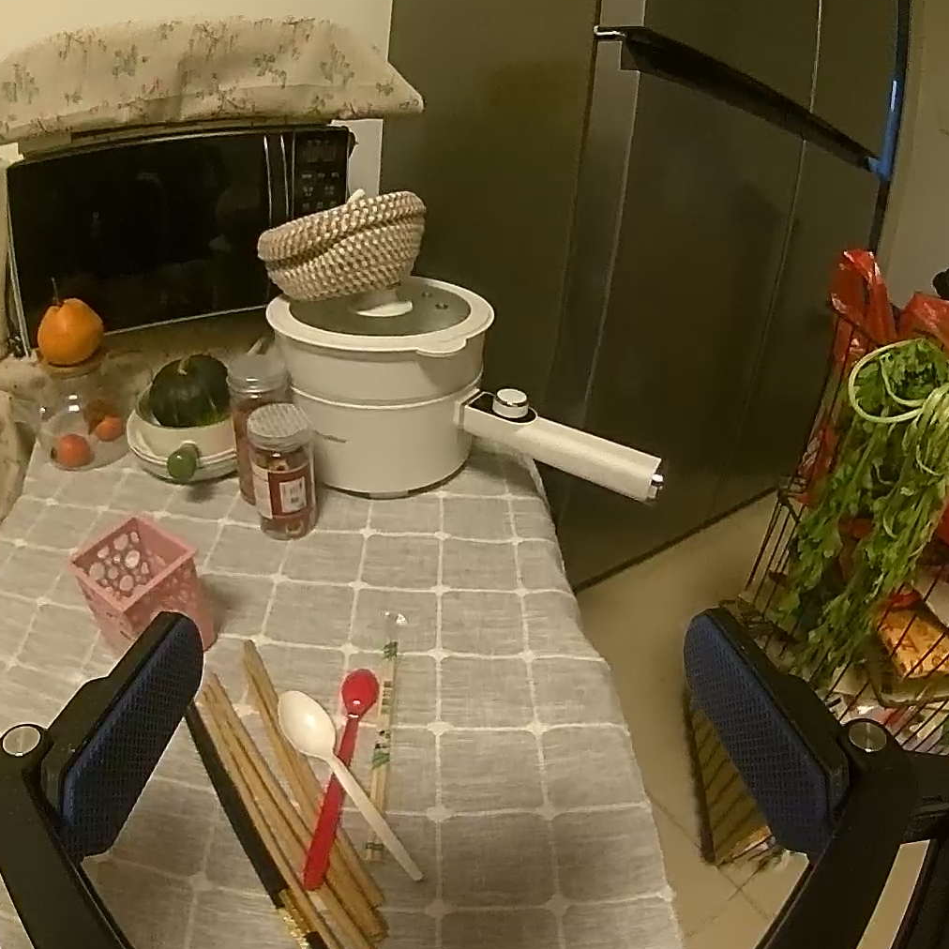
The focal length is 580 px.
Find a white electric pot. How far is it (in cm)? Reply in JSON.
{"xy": [383, 369], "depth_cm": 50.5}
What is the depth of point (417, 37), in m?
0.794
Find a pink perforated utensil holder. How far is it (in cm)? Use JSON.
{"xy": [122, 576], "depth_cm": 38.9}
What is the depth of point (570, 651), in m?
0.440
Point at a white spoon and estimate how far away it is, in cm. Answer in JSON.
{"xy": [304, 719], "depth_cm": 35.5}
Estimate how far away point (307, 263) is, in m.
0.520
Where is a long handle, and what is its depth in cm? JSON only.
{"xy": [340, 770], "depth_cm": 32.5}
